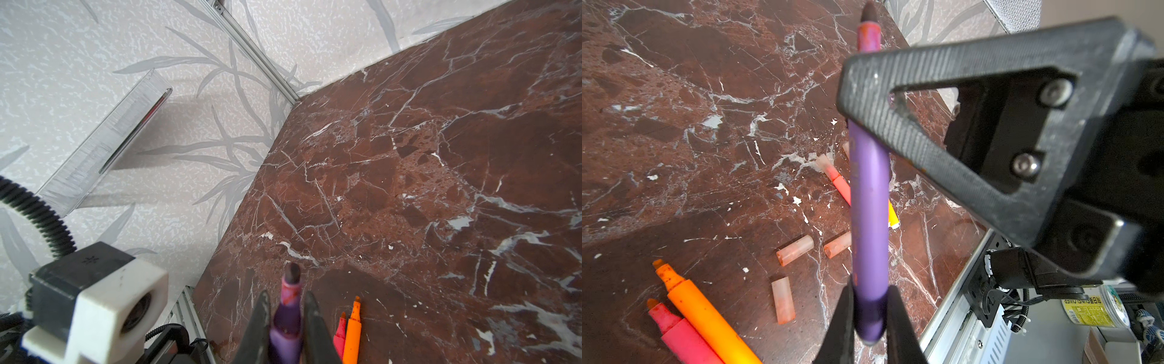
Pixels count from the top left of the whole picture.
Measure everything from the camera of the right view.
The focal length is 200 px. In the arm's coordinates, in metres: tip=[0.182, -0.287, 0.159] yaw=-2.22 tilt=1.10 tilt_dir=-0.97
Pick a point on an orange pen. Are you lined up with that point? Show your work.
Orange pen: at (708, 312)
Going straight down, the gripper lands at: (792, 307)
Offset right in the image ≈ -0.064 m
Offset up in the image ≈ -0.003 m
Image right, in the arm's axes = (cos(yaw), sin(yaw)) = (cos(-2.22), sin(-2.22)) = (-0.605, -0.797)
Image up, in the arm's axes = (-sin(yaw), cos(yaw)) = (0.797, -0.605)
Move = offset right × image right + offset up × image up = -0.064 × (-0.605, -0.797) + (-0.003) × (0.797, -0.605) = (0.036, 0.053) m
Goal = tip + move = (0.182, -0.287) + (0.036, 0.053) = (0.218, -0.234) m
Distance to move = √(0.036² + 0.053²) = 0.064 m
Lined up (within 0.02 m)? 0.064 ≥ 0.02, so no
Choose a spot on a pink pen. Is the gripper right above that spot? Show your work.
Pink pen: at (682, 340)
Going straight down, the gripper lands at: (792, 307)
Offset right in the image ≈ -0.074 m
Offset up in the image ≈ -0.020 m
Image right, in the arm's axes = (cos(yaw), sin(yaw)) = (cos(-2.22), sin(-2.22)) = (-0.605, -0.797)
Image up, in the arm's axes = (-sin(yaw), cos(yaw)) = (0.797, -0.605)
Move = offset right × image right + offset up × image up = -0.074 × (-0.605, -0.797) + (-0.020) × (0.797, -0.605) = (0.029, 0.071) m
Goal = tip + move = (0.182, -0.287) + (0.029, 0.071) = (0.211, -0.216) m
Distance to move = √(0.029² + 0.071²) = 0.077 m
Lined up (within 0.02 m)? 0.077 ≥ 0.02, so no
